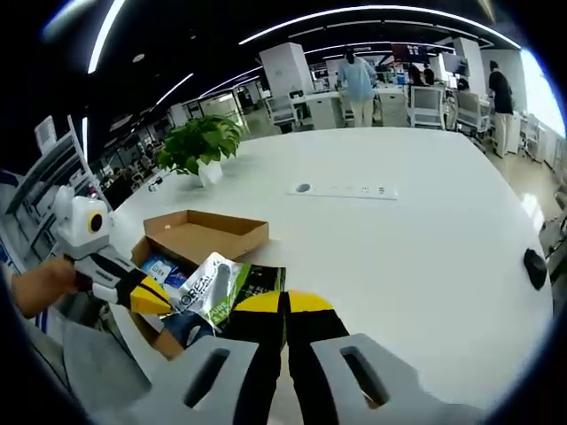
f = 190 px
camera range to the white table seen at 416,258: 251 millimeters
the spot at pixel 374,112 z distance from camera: 2283 millimeters
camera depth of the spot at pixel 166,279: 303 millimeters
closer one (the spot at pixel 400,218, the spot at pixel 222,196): The spot at pixel 400,218
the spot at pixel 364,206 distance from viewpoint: 389 millimeters
